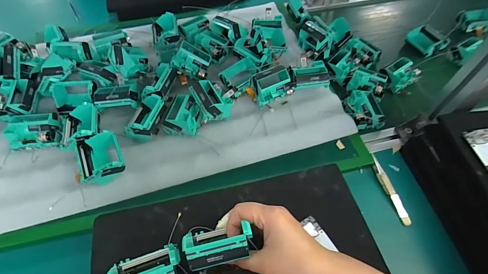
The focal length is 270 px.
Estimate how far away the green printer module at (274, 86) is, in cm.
50.1
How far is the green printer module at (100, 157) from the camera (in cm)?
42.6
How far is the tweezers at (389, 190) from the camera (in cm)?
44.1
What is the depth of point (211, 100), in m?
0.46
